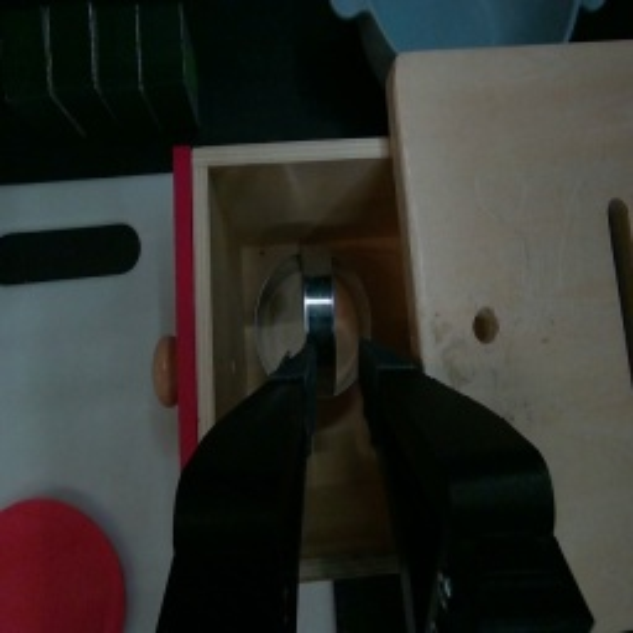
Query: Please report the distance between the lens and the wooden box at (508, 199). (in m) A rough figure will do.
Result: Close to 0.13 m.
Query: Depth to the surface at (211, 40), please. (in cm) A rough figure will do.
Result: Estimated at 24 cm.
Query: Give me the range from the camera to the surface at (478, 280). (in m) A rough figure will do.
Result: Estimated at 0.13 m.
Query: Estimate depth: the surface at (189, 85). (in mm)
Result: 204 mm from the camera.
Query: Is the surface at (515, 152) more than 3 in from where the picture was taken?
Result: Yes.
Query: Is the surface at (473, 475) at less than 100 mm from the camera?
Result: Yes.
